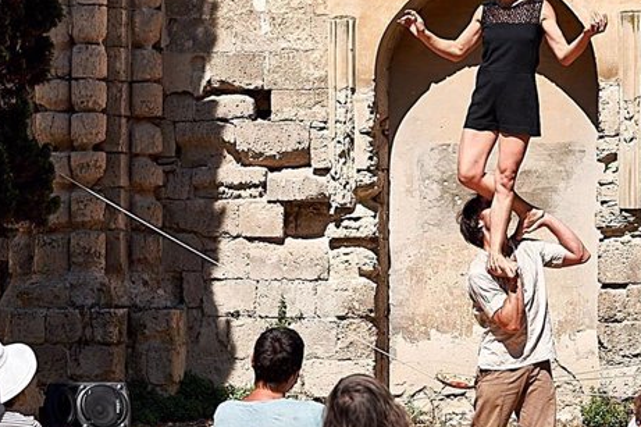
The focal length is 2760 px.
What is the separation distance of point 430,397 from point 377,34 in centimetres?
237

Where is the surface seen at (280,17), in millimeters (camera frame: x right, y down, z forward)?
(-264, -1284, 18070)

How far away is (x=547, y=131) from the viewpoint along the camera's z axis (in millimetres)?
17745

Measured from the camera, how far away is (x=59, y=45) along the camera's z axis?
17334mm

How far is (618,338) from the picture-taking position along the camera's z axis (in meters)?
17.0

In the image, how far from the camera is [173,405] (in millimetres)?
17630

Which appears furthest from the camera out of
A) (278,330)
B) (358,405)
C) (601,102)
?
(601,102)

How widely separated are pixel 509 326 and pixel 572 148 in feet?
24.0

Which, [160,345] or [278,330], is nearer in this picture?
[278,330]

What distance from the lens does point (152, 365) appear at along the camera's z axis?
1764cm

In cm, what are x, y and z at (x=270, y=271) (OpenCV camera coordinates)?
(-33, 38, 1805)

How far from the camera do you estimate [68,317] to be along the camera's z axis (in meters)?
17.3

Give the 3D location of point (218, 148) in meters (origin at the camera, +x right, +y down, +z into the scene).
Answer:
(-0.67, -0.43, 18.23)

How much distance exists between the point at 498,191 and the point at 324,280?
673cm

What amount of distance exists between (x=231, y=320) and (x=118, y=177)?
1.22 meters

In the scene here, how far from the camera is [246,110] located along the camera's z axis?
1814cm

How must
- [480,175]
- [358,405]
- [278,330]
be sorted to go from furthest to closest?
[480,175]
[278,330]
[358,405]

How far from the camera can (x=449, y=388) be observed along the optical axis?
1778cm

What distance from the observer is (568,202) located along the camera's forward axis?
17.7m

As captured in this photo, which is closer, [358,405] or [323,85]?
[358,405]

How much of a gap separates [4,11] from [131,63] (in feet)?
12.2

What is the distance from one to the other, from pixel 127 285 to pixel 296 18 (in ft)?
6.78
